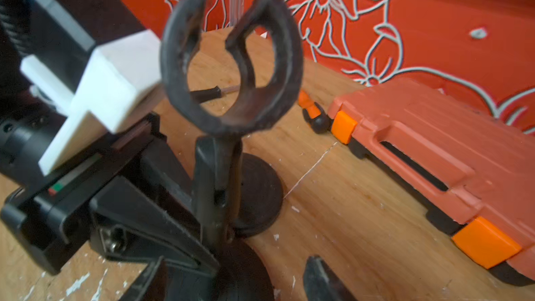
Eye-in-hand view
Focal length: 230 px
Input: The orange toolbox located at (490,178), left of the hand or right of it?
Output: The answer is right.
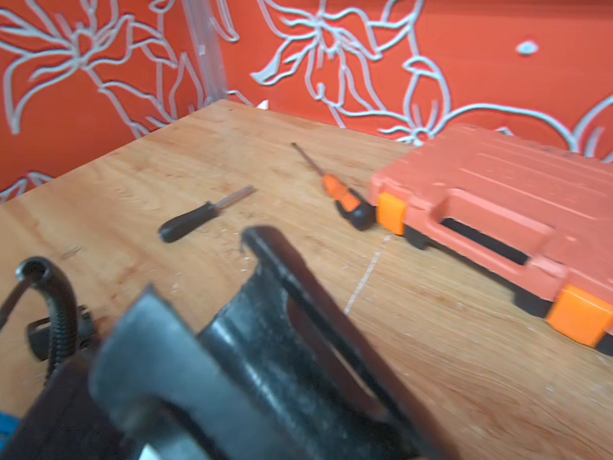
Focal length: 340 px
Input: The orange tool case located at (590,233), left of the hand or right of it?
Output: The answer is right.
